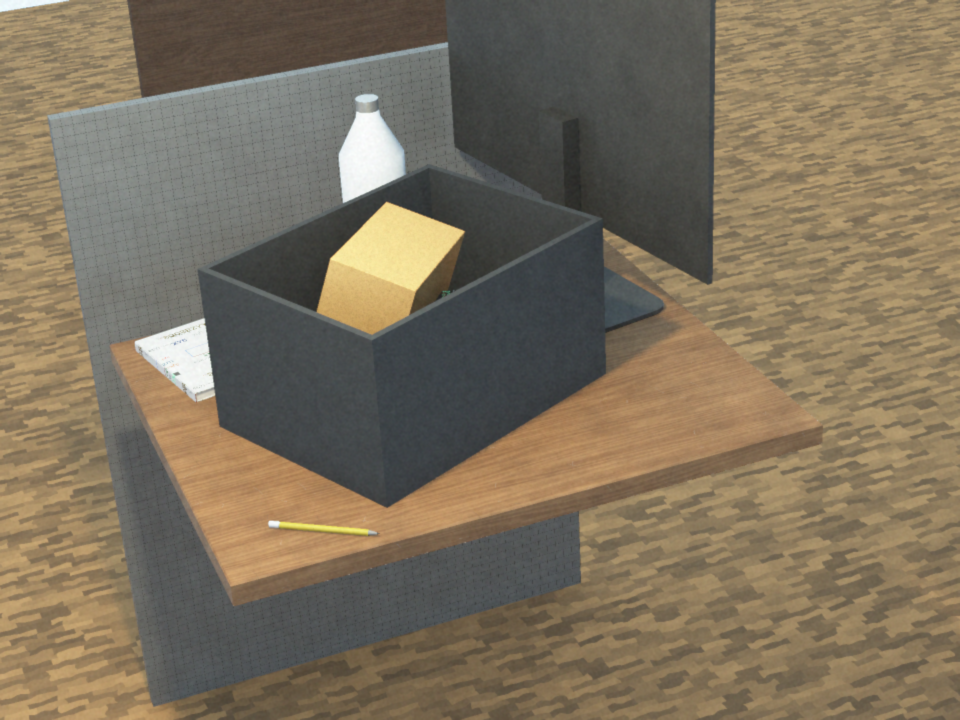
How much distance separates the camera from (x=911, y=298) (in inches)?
159.79

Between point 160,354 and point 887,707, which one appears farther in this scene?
point 887,707

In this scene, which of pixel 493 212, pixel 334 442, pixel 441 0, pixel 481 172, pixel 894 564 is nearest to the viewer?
pixel 334 442

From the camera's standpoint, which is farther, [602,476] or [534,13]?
[534,13]

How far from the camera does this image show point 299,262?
2.275 metres

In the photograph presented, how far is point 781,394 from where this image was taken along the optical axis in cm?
226.6

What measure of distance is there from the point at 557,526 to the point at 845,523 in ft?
1.865

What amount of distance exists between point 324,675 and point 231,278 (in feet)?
3.444

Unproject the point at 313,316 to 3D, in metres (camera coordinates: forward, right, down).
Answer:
(2.038, -0.188, -0.049)

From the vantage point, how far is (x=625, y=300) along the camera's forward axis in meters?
2.495

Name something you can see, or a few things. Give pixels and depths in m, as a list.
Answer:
- pen [321,528]: 2.044 m
- box [389,269]: 2.112 m

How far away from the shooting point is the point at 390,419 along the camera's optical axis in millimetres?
2043

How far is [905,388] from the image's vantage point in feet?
12.167

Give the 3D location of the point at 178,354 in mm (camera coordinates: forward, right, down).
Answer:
(2415, -404, -7)

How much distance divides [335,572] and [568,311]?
459mm

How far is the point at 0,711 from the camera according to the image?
115.94 inches

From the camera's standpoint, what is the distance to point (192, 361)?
2395mm

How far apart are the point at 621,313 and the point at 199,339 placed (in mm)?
575
